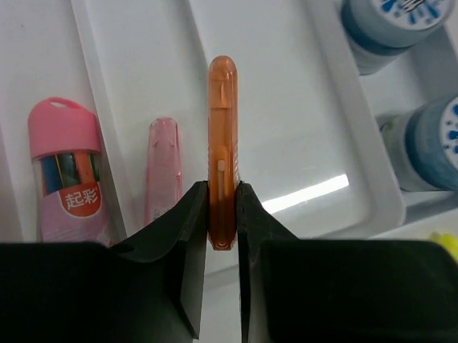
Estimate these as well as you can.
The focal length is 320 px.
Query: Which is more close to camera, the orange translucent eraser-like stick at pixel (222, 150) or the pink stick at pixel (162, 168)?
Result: the orange translucent eraser-like stick
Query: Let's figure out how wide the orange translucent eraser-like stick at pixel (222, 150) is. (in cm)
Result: about 1.1 centimetres
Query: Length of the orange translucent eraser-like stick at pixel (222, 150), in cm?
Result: about 7.6 centimetres
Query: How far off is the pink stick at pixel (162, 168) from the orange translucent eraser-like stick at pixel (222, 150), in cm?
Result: about 11.8 centimetres
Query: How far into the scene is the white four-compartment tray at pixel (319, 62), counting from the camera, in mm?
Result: about 261 millimetres
